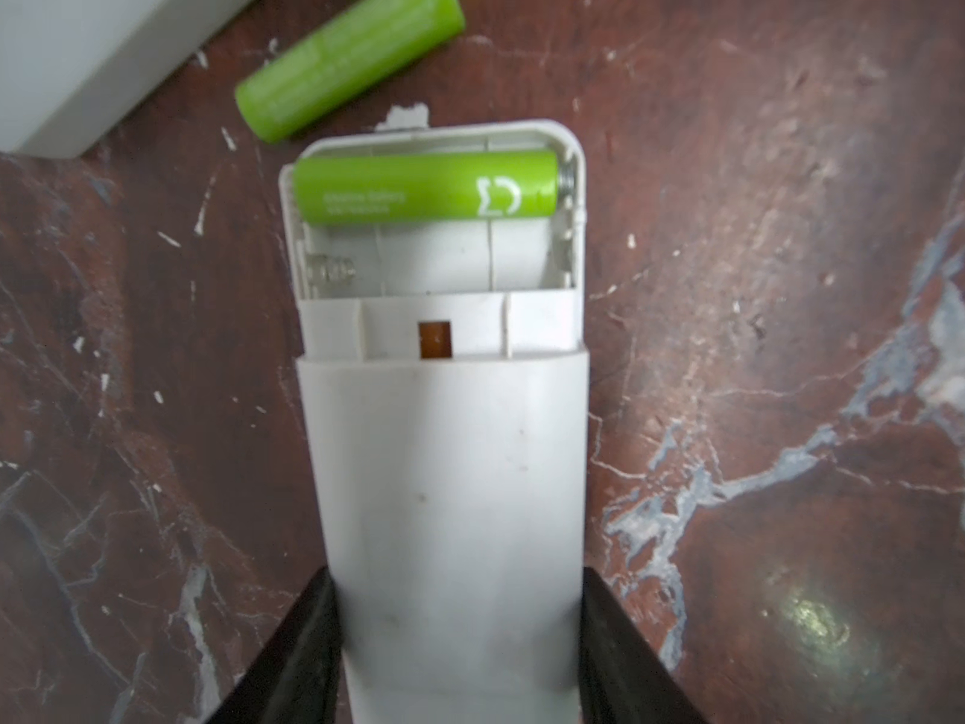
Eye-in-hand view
Relative to the TCP, is the lime-green cylinder at <384, 31> off to the right?
(A) Yes
(B) No
B
the move, not forward, that aims the claw at the lime-green battery at <428, 187>?
(A) 0.005 m to the left; 0.082 m up
(B) 0.005 m to the left; 0.082 m down
A
Tell me how far into the scene the lime-green battery at <428, 187> sits, measured from the camera.
(A) 0.041 m
(B) 0.016 m
(C) 0.065 m
(D) 0.025 m
C
Give me the depth of the lime-green cylinder at <384, 31>.
(A) 0.130 m
(B) 0.018 m
(C) 0.035 m
(D) 0.067 m
D
